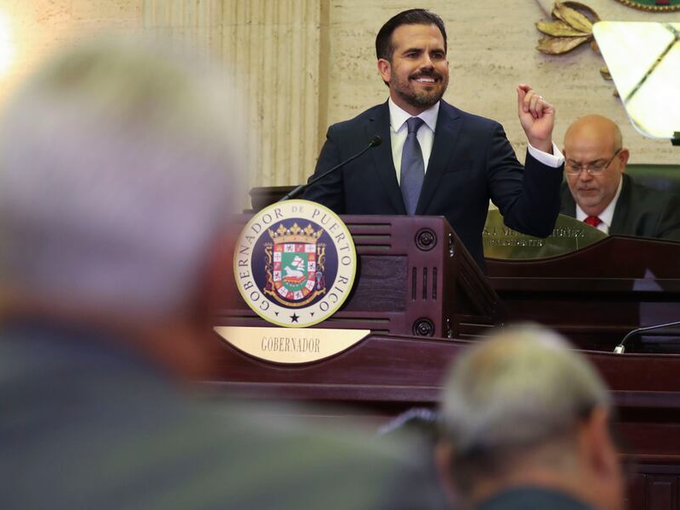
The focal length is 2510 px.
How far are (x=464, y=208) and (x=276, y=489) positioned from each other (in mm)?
6278

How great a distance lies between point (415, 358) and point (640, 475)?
22.1 inches

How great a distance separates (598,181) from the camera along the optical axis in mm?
11414

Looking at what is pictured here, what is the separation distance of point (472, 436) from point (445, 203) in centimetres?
552

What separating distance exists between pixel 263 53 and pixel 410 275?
8.73 m

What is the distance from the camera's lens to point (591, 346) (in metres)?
9.41

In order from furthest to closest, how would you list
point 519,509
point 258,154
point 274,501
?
point 258,154 → point 519,509 → point 274,501

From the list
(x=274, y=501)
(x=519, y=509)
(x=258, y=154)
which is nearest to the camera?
(x=274, y=501)

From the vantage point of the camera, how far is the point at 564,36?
46.0 ft

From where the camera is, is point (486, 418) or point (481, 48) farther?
point (481, 48)

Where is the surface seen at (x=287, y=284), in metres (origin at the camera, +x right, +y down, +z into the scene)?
(-0.12, 0.07, 5.79)

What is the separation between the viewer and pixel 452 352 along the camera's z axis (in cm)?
544

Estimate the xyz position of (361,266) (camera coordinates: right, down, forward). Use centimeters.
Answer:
(5, 3, 585)

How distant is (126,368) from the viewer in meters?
1.29

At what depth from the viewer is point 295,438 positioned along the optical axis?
4.27 feet

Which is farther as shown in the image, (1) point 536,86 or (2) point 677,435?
(1) point 536,86

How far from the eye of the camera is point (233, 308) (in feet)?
19.3

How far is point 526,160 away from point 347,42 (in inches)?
315

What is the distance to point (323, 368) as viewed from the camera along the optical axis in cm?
557

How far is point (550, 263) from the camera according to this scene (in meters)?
9.92

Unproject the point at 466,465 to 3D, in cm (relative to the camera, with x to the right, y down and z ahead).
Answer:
(10, 16, 194)

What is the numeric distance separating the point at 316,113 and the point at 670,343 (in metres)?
5.48

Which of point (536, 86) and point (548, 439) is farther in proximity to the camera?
point (536, 86)
